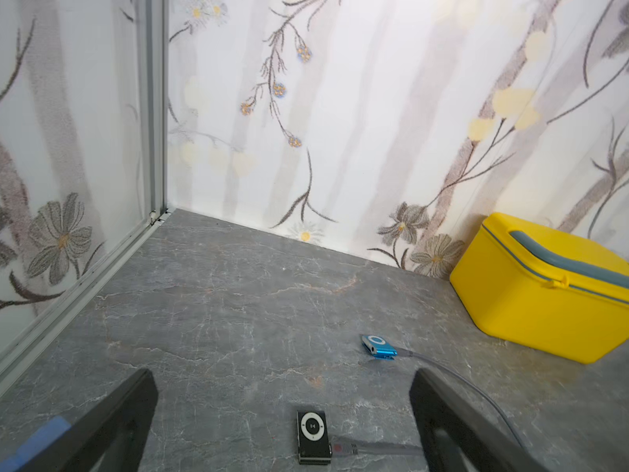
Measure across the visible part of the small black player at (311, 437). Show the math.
Real size ≈ 2.9 cm
Opposite edges: (298, 438), (327, 437)
Apparent size = √((327 − 298)² + (438 − 437)²) = 29 px
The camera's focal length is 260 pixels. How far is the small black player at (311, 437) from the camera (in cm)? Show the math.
Depth = focal length × real size / apparent size = 260 × 2.9 / 29 = 26.0 cm
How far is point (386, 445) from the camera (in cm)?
26.9
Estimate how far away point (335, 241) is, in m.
0.563
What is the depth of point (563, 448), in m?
0.312
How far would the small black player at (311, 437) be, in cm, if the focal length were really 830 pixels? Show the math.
Depth = focal length × real size / apparent size = 830 × 2.9 / 29 = 83.0 cm
